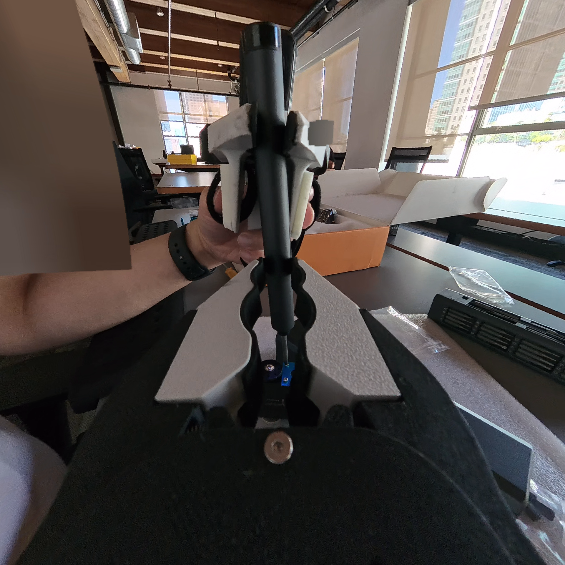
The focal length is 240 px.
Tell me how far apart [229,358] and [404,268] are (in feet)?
1.621

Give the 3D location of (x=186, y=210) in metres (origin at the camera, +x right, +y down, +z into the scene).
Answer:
(-0.394, -0.297, 0.975)

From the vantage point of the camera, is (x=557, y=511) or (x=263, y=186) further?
(x=557, y=511)

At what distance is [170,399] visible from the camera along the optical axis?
64mm

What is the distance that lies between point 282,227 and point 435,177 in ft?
2.472

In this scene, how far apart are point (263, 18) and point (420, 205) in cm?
617.4

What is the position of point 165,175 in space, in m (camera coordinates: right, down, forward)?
(-0.944, -0.866, 1.918)

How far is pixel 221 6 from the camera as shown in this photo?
4084 mm

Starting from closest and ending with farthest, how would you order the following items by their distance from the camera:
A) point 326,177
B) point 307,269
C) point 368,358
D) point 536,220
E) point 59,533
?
point 59,533 → point 368,358 → point 307,269 → point 326,177 → point 536,220

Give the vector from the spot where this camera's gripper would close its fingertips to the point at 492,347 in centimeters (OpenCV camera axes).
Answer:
(24.6, 8.9, 12.3)

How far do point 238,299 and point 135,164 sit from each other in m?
4.178

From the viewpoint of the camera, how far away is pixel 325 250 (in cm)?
41.8

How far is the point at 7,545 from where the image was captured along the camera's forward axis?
0.142m

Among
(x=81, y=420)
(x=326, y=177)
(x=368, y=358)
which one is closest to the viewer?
(x=368, y=358)

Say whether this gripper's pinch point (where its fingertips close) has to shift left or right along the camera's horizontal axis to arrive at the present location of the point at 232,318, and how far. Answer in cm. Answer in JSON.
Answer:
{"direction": "left", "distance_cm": 1.7}

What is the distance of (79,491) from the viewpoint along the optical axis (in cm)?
4.7

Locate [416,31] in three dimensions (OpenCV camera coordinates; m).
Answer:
(1.880, -3.515, 3.317)

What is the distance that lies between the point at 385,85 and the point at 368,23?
104.9 cm

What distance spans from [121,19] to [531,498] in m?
6.101

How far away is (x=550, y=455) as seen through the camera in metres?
0.176

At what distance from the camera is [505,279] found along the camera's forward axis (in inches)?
17.81

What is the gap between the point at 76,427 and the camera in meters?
0.435

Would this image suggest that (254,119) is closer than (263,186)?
Yes

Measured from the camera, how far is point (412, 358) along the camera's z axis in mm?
74

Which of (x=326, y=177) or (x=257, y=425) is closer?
(x=257, y=425)

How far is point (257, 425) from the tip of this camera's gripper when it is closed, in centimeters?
13.6

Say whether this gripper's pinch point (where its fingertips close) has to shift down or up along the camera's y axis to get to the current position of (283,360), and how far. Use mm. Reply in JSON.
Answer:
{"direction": "down", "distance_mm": 73}
